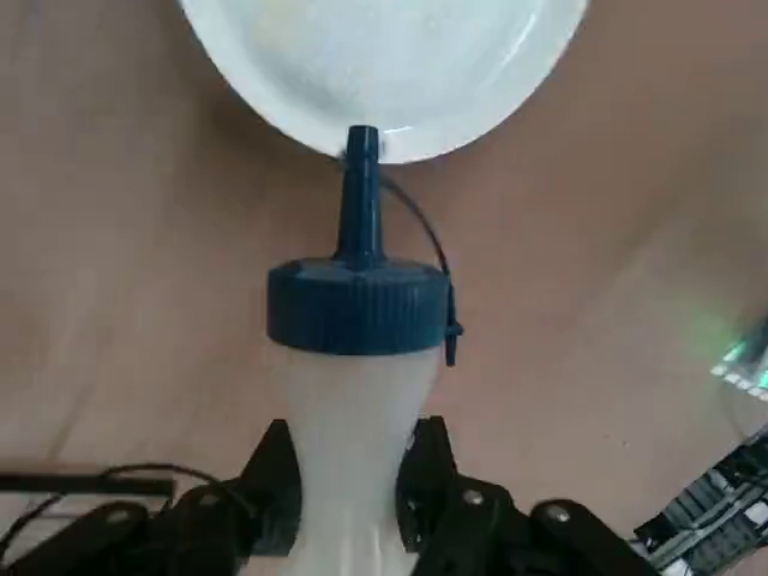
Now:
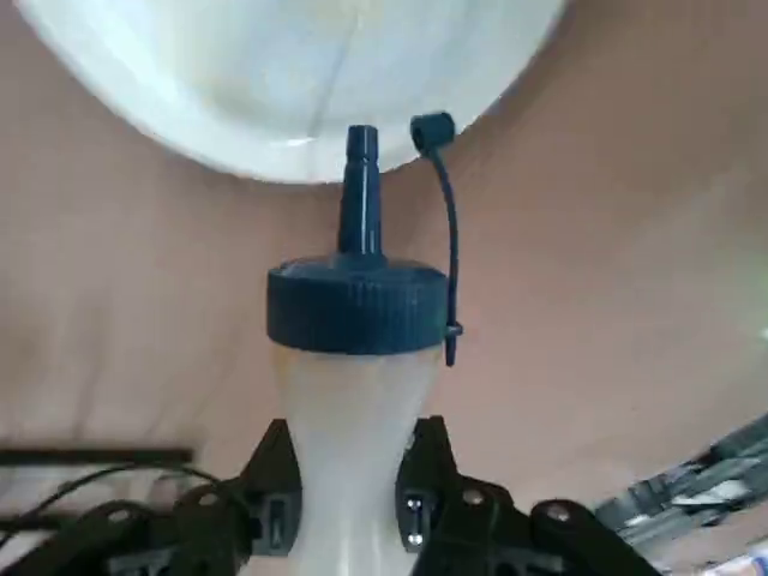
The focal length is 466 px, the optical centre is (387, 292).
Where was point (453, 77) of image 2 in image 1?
[487, 81]
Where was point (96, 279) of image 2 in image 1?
[130, 255]
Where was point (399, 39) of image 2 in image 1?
[445, 47]
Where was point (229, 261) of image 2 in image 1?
[263, 247]
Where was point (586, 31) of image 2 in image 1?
[582, 64]
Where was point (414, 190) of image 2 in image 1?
[438, 190]
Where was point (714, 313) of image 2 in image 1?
[675, 343]
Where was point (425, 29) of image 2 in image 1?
[466, 42]
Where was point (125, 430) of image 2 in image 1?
[109, 448]
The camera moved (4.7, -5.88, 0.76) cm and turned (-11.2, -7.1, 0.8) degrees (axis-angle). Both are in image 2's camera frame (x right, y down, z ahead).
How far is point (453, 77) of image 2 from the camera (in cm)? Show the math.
Match in image 1: (487, 81)
Lens distortion: small
Without the rotation = (487, 81) rotated by (11.2, 7.1, -0.8) degrees = (562, -55)
Shift in y = -55 - 77 = -132 px
Pixels from centre = -55 - 292 = -347 px
Depth = (focal length * move down - pixels from centre * move ahead) / shift = (466 * (-5.88) - (-347) * 0.76) / (-132) = (-2740.08 - (-263.72)) / (-132) = -2476.36 / (-132) = 18.8 cm
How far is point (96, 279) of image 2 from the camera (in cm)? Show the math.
Match in image 1: (130, 255)
Lens distortion: small
Without the rotation = (130, 255) rotated by (11.2, 7.1, -0.8) degrees = (193, 169)
Shift in y = 169 - 279 = -110 px
Pixels from centre = 169 - 292 = -123 px
Depth = (focal length * move down - pixels from centre * move ahead) / shift = (466 * (-5.88) - (-123) * 0.76) / (-110) = (-2740.08 - (-93.48)) / (-110) = -2646.6 / (-110) = 24.1 cm
